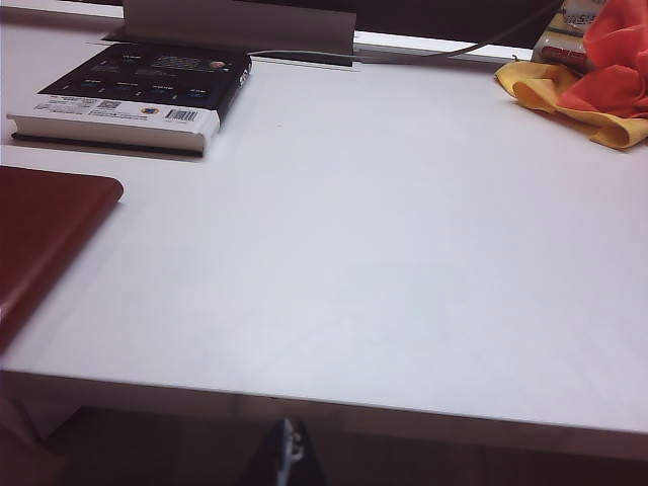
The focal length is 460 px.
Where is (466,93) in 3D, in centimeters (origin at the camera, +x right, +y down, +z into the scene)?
(18.6, -20.2, 63.0)

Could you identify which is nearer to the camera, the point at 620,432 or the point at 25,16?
the point at 620,432

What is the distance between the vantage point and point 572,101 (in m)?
0.583

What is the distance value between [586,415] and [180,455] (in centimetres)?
89.2

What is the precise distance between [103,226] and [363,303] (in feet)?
0.641

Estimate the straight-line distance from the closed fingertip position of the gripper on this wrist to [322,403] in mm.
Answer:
148

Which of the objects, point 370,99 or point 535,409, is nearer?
point 535,409

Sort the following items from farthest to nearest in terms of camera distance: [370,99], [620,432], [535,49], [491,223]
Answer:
[535,49] → [370,99] → [491,223] → [620,432]

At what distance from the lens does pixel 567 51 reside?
0.635 metres

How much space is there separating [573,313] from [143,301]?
273 millimetres

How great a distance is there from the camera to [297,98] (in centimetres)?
56.3

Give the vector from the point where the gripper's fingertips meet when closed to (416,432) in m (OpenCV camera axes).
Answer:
(0.054, 0.063, 0.147)

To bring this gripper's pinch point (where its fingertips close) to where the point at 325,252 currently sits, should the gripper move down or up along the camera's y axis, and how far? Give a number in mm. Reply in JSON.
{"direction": "up", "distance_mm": 29}

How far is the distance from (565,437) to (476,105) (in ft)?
1.500

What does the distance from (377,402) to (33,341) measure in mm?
186

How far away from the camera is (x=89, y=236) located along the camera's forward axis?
0.320 metres

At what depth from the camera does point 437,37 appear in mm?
776

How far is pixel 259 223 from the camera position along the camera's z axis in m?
0.352

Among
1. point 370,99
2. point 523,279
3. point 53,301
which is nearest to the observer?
point 53,301

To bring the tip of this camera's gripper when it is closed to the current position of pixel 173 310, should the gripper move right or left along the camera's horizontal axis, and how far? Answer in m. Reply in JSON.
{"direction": "left", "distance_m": 0.084}

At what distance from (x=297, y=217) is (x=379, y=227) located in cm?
6.5

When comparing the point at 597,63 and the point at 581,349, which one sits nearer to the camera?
the point at 581,349

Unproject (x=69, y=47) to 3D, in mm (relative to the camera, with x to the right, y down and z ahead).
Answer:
(-361, -270, 640)

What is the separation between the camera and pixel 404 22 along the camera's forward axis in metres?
0.762

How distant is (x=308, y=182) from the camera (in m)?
0.407

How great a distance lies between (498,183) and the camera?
43.6 centimetres

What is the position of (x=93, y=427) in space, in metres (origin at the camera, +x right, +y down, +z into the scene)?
(-0.490, 0.386, 0.959)
